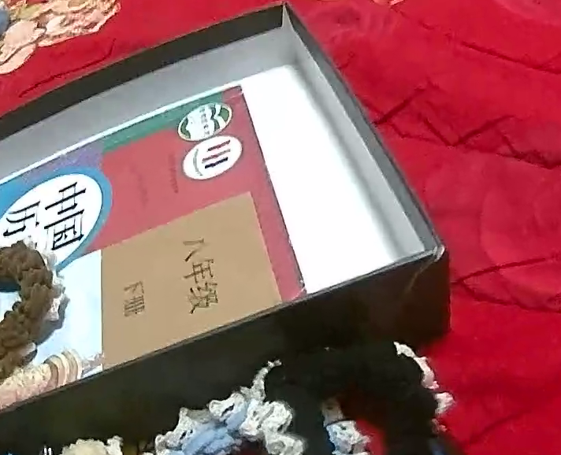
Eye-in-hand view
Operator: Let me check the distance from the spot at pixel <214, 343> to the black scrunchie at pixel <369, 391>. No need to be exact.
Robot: about 0.05 meters
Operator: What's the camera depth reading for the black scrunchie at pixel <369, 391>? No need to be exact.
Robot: about 0.15 meters
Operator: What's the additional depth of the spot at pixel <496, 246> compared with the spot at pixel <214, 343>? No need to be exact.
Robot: about 0.05 meters
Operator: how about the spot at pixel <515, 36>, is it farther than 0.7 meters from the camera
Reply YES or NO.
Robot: NO
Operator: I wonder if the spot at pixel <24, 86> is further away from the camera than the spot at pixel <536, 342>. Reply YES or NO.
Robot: YES
